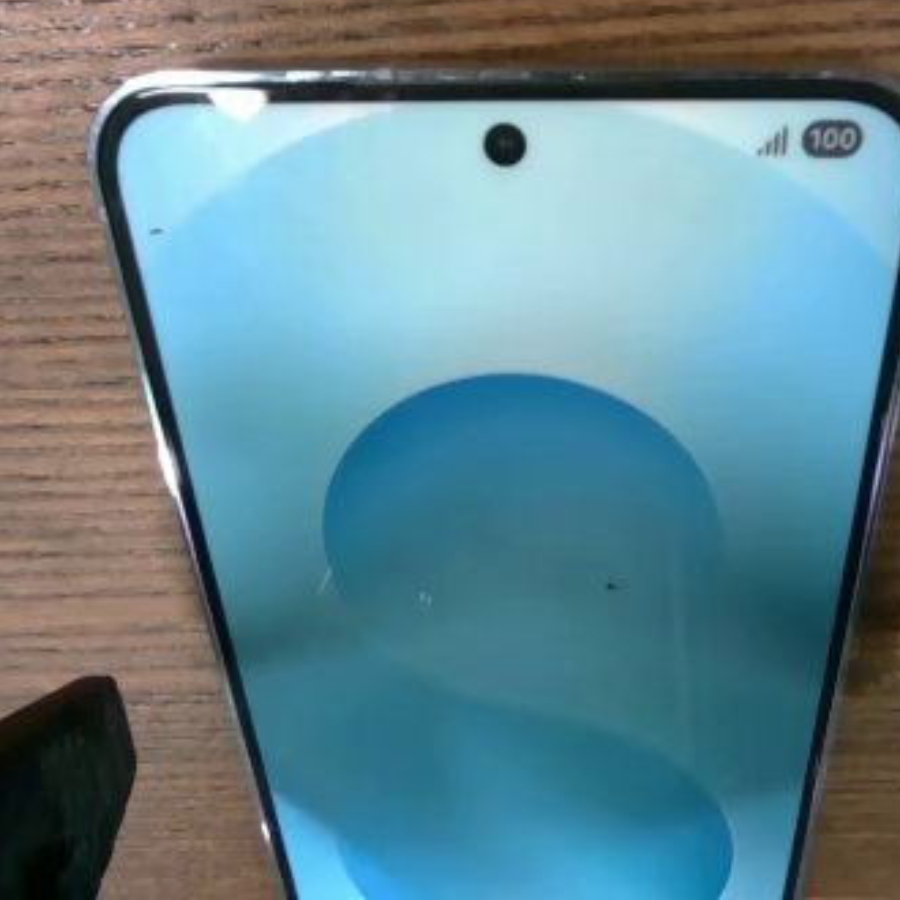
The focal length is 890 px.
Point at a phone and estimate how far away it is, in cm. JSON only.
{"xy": [519, 295], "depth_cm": 7.9}
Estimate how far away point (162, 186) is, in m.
0.076
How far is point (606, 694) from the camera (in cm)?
10.2
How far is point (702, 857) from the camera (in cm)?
11.6
